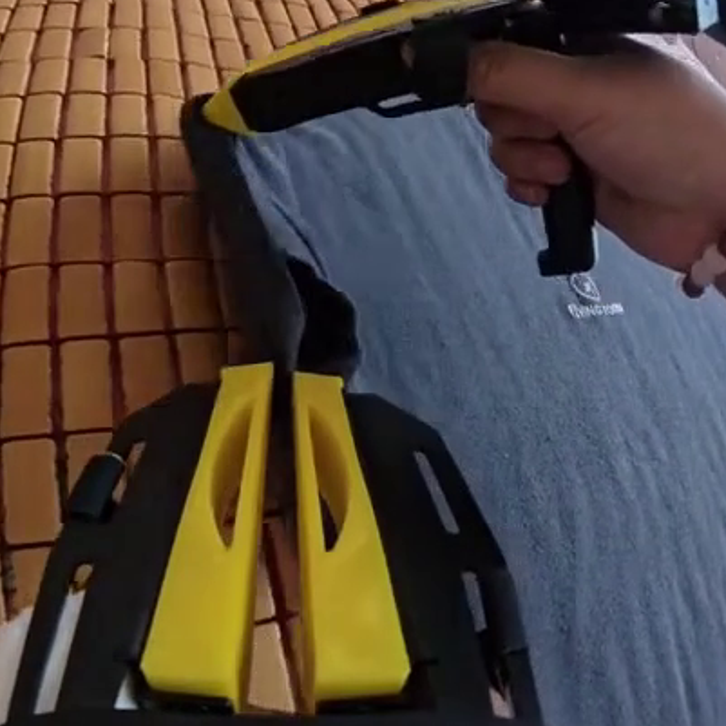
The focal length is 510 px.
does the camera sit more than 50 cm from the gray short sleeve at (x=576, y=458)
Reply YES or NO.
NO
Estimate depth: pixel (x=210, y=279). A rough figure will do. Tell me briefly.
21 cm.
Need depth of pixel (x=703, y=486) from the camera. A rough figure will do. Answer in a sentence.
The camera is 30 cm from pixel (x=703, y=486).
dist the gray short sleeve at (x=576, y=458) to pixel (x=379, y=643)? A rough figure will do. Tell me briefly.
About 22 cm, straight-line.
